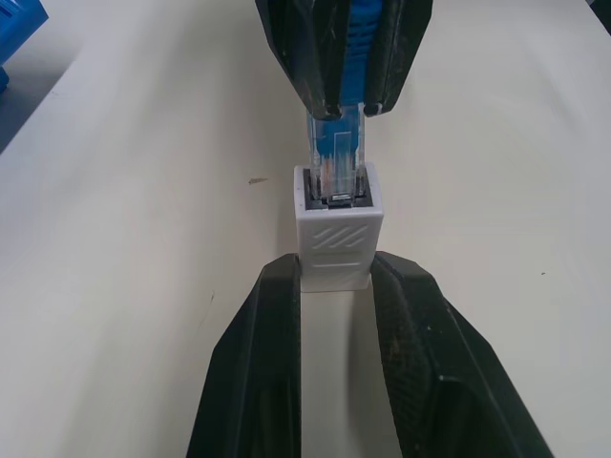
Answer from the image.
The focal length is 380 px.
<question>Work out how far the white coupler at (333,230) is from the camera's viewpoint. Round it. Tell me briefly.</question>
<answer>Depth: 9 cm.</answer>
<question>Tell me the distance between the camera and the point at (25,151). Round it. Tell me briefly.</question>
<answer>It's roughly 15 cm from the lens.</answer>
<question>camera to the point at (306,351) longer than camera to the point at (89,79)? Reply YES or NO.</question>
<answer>NO</answer>
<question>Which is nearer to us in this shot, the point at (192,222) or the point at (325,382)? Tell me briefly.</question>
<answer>The point at (325,382) is nearer the lens.</answer>
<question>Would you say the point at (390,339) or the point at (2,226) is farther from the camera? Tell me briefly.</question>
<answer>Probably the point at (2,226).</answer>
